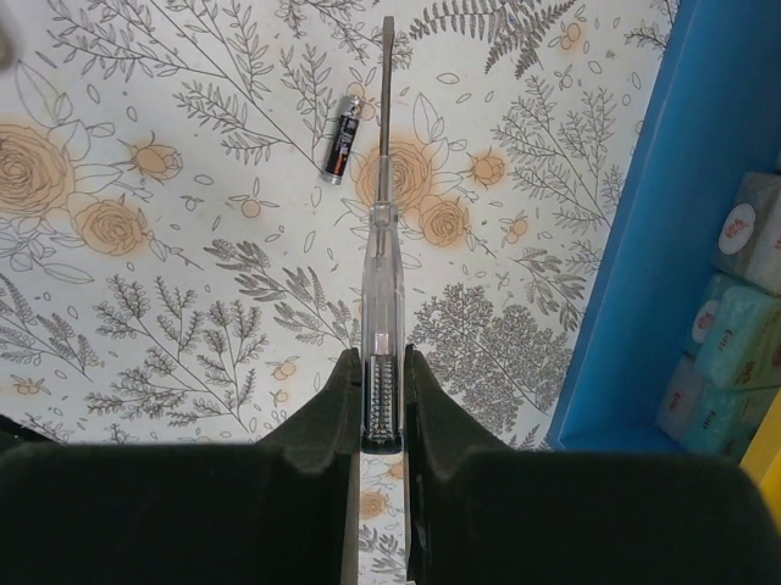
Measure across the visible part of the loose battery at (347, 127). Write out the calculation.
Real size ≈ 4.4 cm
Endpoints: (330, 182), (357, 96)
Size in pixels = √((357 - 330)² + (182 - 96)²) = 90 px
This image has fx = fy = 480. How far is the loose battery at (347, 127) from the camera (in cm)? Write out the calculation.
Depth = focal length · real size / size in pixels = 480 · 4.4 / 90 = 23.5 cm
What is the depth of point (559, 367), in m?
0.360
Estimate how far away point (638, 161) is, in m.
0.296
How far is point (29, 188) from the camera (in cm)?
20.7
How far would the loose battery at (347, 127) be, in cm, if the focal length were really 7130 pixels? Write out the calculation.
Depth = focal length · real size / size in pixels = 7130 · 4.4 / 90 = 348.6 cm
